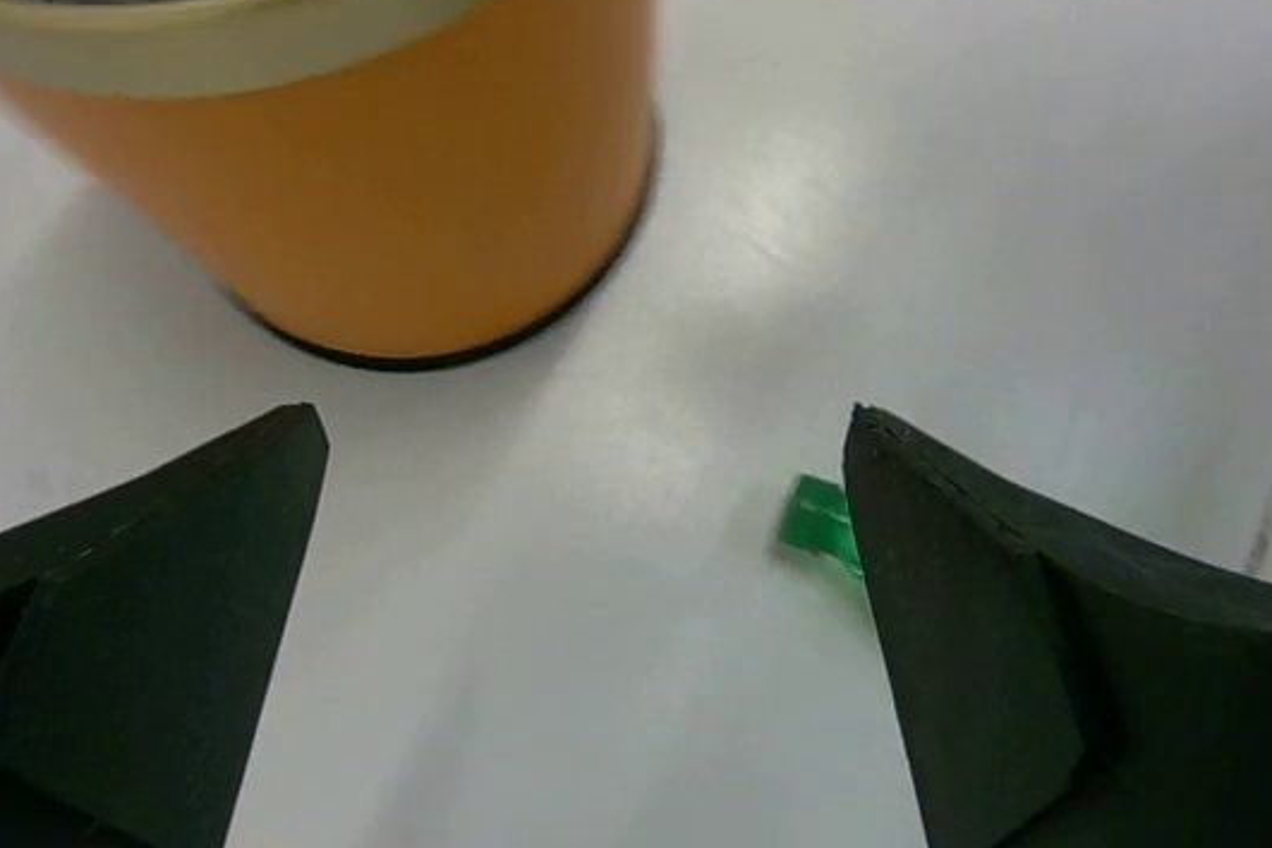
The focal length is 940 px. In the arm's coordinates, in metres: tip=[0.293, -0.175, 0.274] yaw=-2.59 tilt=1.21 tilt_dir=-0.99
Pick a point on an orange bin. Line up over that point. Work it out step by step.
Orange bin: pixel (398, 137)
Going straight down, the gripper lands at: (640, 565)
Offset right in the image ≈ -0.052 m
Offset up in the image ≈ 0.091 m
Image right, in the arm's axes = (cos(yaw), sin(yaw)) = (cos(-2.59), sin(-2.59)) = (-0.852, -0.524)
Image up, in the arm's axes = (-sin(yaw), cos(yaw)) = (0.524, -0.852)
Move = offset right × image right + offset up × image up = -0.052 × (-0.852, -0.524) + 0.091 × (0.524, -0.852) = (0.092, -0.050) m
New position = tip + move = (0.293, -0.175) + (0.092, -0.050) = (0.385, -0.225) m
Length of the move = √(0.092² + (-0.050)²) = 0.105 m
Lined up before moving (within 0.02 m)? 0.105 ≥ 0.02, so no
